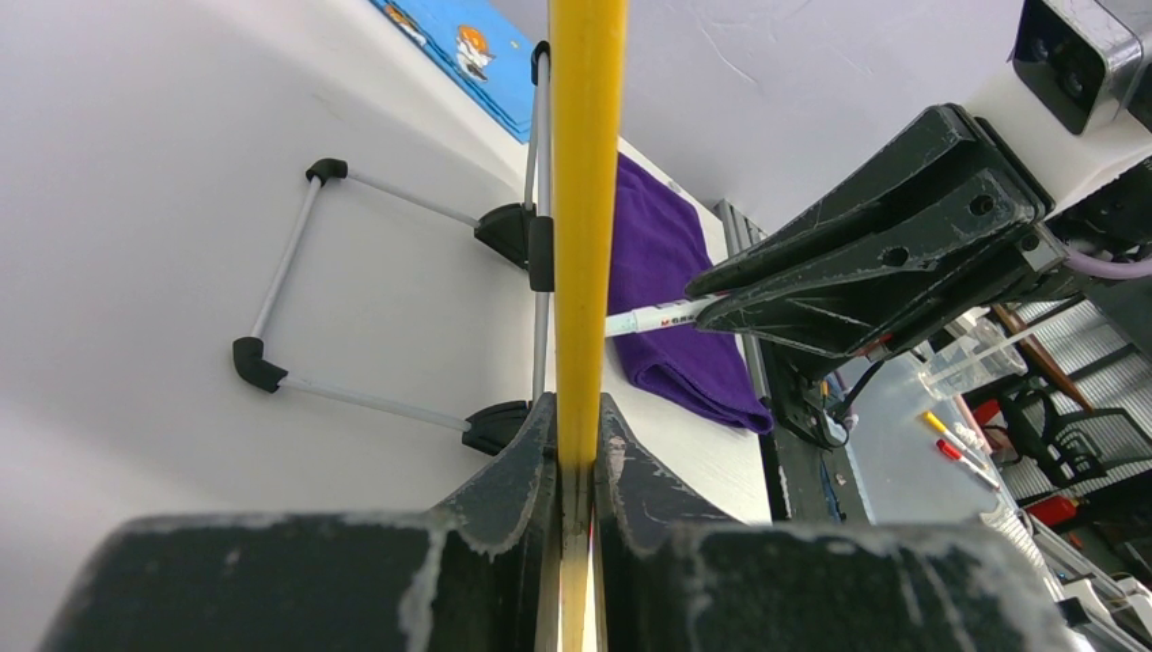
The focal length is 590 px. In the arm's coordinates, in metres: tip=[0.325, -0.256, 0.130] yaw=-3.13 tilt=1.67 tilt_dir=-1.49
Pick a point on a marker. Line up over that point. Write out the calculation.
Marker: at (666, 315)
Going straight down, the gripper lands at: (386, 576)
Gap right in the image ≈ 0.058 m
Gap up in the image ≈ 0.086 m
Image right, in the arm's axes = (cos(yaw), sin(yaw)) = (cos(-3.13), sin(-3.13)) = (-1.000, -0.012)
Image up, in the arm's axes = (-sin(yaw), cos(yaw)) = (0.012, -1.000)
Move = gap right · image right + gap up · image up = 0.058 · (-1.000, -0.012) + 0.086 · (0.012, -1.000) = (-0.057, -0.087) m
Goal = tip + move = (0.325, -0.256) + (-0.057, -0.087) = (0.268, -0.343) m
Distance to move = √((-0.057)² + (-0.087)²) = 0.104 m
Lined up before the move (within 0.02 m)? 0.104 ≥ 0.02, so no
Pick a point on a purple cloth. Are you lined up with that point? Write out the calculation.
Purple cloth: at (682, 363)
Going straight down, the gripper lands at: (386, 576)
Gap right in the image ≈ 0.173 m
Gap up in the image ≈ 0.195 m
Image right, in the arm's axes = (cos(yaw), sin(yaw)) = (cos(-3.13), sin(-3.13)) = (-1.000, -0.012)
Image up, in the arm's axes = (-sin(yaw), cos(yaw)) = (0.012, -1.000)
Move = gap right · image right + gap up · image up = 0.173 · (-1.000, -0.012) + 0.195 · (0.012, -1.000) = (-0.171, -0.197) m
Goal = tip + move = (0.325, -0.256) + (-0.171, -0.197) = (0.154, -0.453) m
Distance to move = √((-0.171)² + (-0.197)²) = 0.261 m
Lined up (within 0.02 m)? 0.261 ≥ 0.02, so no
